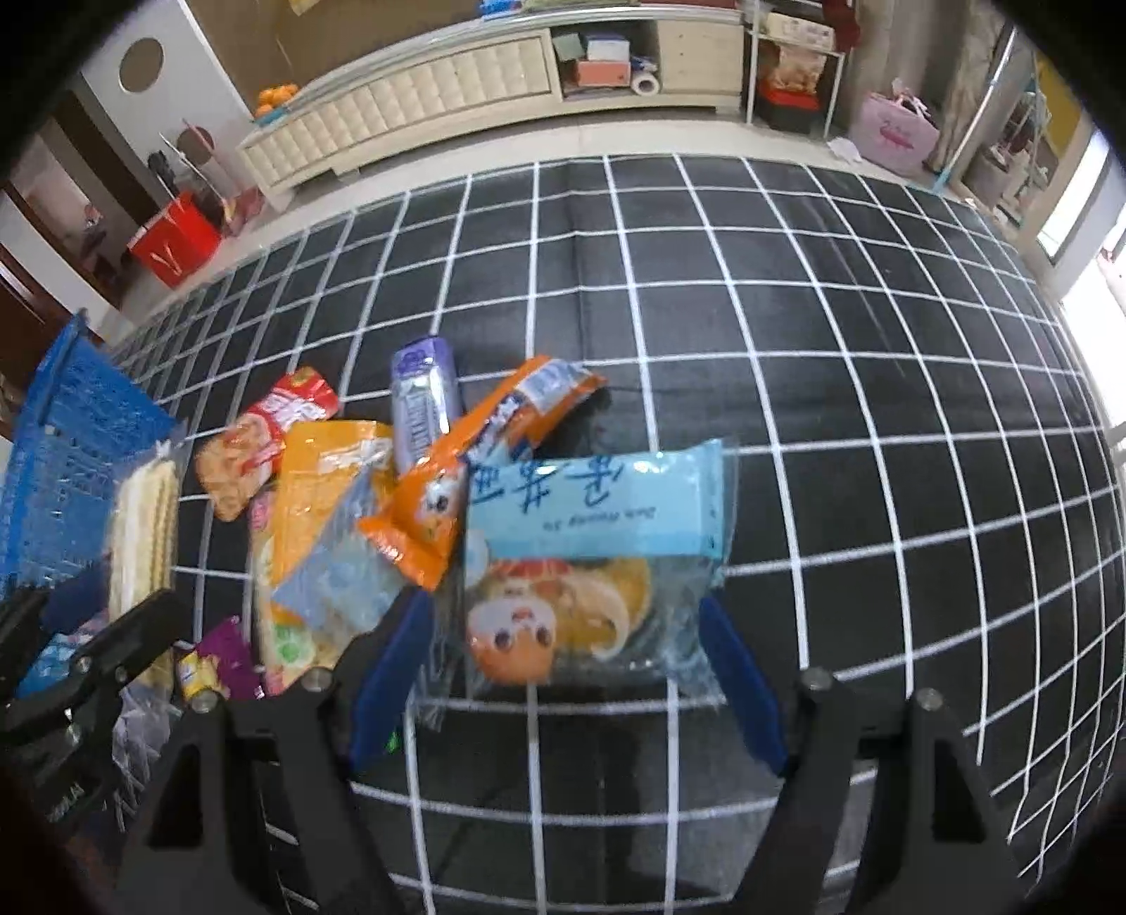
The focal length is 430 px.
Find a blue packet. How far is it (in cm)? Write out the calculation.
Location: (592, 560)
Endpoints: (465, 563), (720, 567)
Apparent span = sqrt((720 - 465)^2 + (567 - 563)^2) = 255 px
Physical span ≈ 7.6 cm
Depth = focal length * physical span / apparent span = 430 * 7.6 / 255 = 12.8 cm
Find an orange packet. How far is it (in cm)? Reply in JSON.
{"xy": [412, 532], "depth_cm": 12.9}
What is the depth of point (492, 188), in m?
0.251
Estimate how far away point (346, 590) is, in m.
0.135
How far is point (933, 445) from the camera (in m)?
0.148
